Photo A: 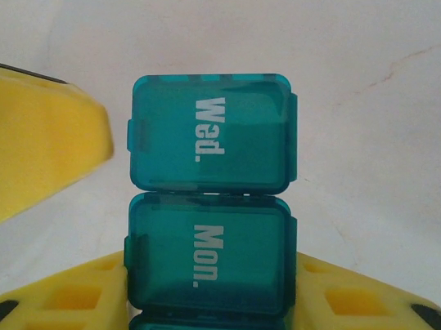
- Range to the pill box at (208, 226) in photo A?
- 75 mm.
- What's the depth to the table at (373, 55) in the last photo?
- 197 mm.
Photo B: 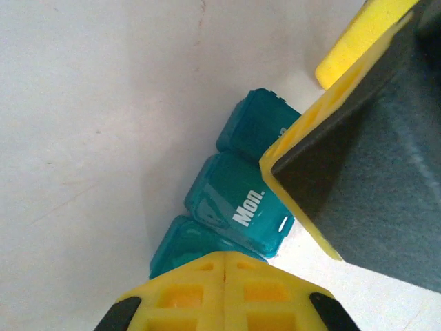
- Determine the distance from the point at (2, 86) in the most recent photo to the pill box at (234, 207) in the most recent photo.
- 96 mm.
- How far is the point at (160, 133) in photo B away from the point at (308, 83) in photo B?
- 80 mm.
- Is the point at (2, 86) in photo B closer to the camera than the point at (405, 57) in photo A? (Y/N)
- Y.
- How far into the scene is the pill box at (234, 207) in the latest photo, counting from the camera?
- 99 mm.
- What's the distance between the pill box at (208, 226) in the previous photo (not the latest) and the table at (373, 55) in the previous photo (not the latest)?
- 176 mm.
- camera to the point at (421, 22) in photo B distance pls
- 37 mm.
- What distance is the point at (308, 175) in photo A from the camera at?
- 201 mm.
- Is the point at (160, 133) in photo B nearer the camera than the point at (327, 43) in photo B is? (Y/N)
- Y.
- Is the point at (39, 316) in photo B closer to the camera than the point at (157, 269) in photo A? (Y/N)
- N.
